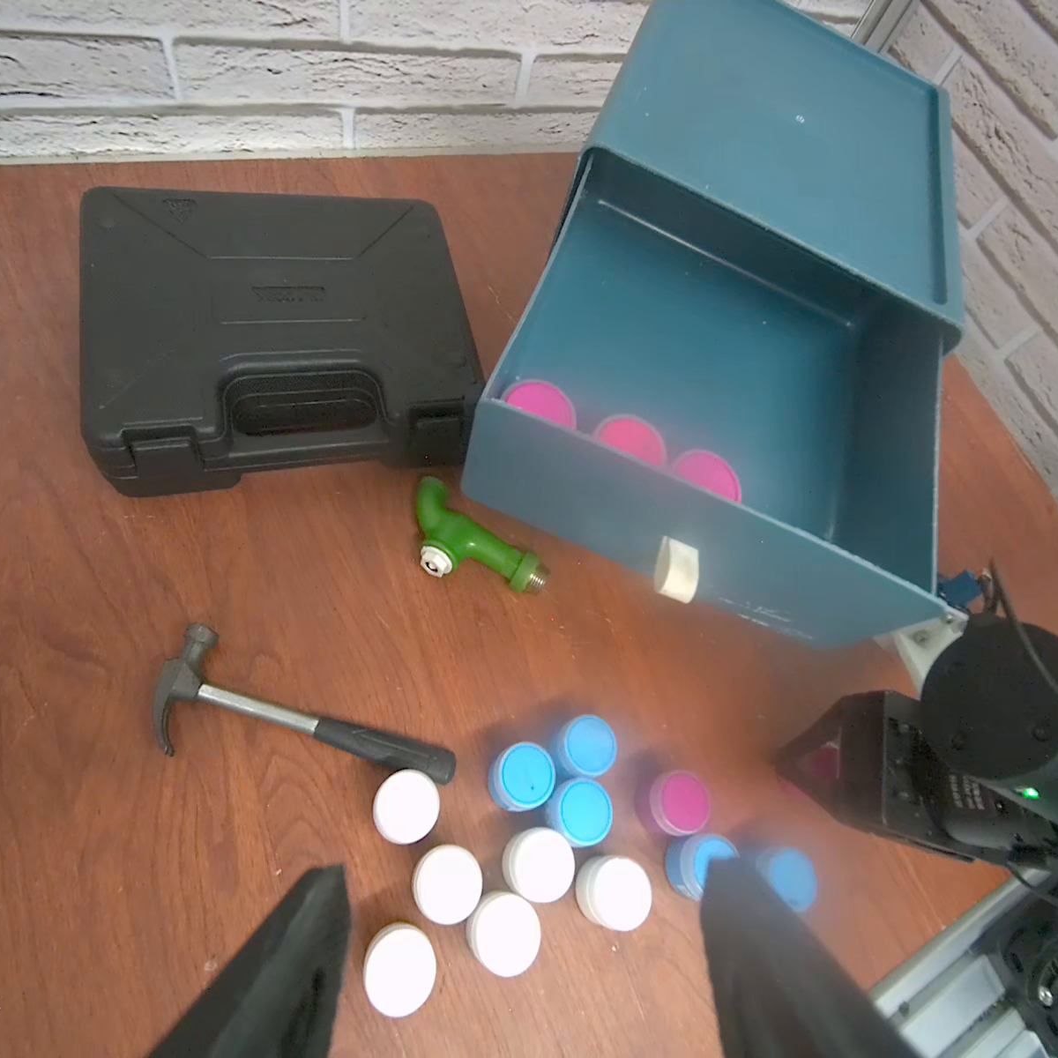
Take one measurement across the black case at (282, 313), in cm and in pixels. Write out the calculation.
True span ~ 18.5 cm
Edges: (282, 195), (282, 467)
Span in pixels = 467 - 195 = 272 px
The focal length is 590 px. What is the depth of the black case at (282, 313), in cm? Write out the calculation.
Depth = focal length * true span / span in pixels = 590 * 18.5 / 272 = 40.1 cm
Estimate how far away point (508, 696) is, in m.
0.38
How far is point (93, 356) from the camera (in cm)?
33.5
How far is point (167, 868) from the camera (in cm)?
30.5
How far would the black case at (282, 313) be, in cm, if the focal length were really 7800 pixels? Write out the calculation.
Depth = focal length * true span / span in pixels = 7800 * 18.5 / 272 = 530.5 cm
